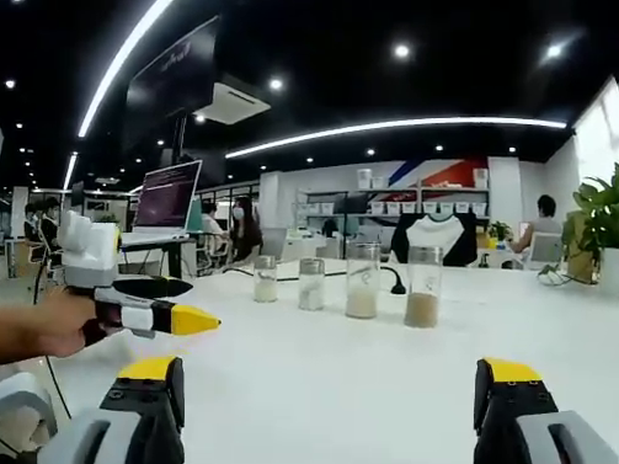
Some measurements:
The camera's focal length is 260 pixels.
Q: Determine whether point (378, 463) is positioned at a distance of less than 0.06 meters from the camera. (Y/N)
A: N.
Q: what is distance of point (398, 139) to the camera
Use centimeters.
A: 488.2 centimeters.
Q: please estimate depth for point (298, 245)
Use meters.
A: 3.601 meters.
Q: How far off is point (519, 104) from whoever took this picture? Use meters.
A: 2.582 meters.
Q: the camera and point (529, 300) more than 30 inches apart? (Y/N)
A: N.
